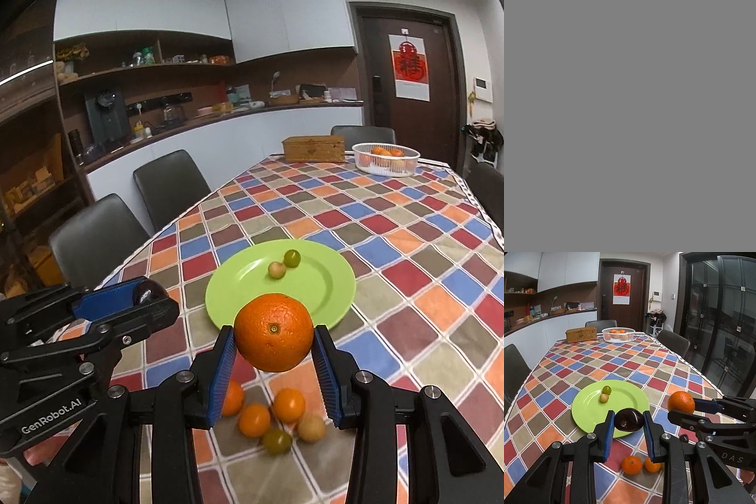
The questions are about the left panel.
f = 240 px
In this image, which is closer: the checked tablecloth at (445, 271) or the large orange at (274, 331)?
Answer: The large orange, by the look of it.
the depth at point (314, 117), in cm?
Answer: 168.6 centimetres from the camera.
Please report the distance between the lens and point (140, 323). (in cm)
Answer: Roughly 10.9 centimetres.
